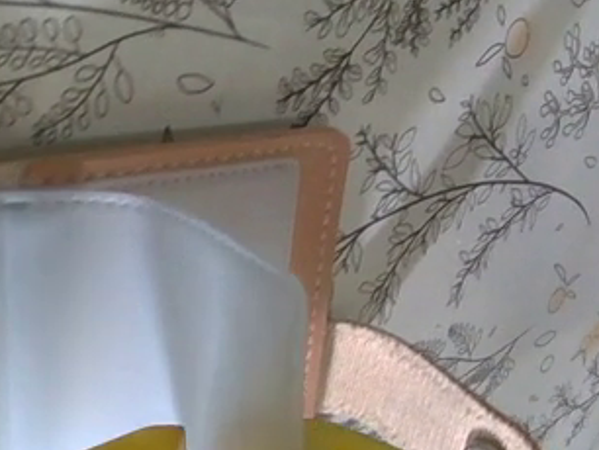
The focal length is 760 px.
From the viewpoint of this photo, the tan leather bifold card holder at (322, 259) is 13.7 centimetres away.
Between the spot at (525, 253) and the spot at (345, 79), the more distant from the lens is the spot at (525, 253).
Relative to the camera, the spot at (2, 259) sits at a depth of 9.3 centimetres.
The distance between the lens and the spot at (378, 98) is 14.5 centimetres.
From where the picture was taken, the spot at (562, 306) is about 23.5 centimetres away.
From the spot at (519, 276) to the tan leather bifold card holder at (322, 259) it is 9.0 centimetres.
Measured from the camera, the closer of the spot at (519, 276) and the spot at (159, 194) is the spot at (159, 194).
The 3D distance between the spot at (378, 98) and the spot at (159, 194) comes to 5.6 centimetres.
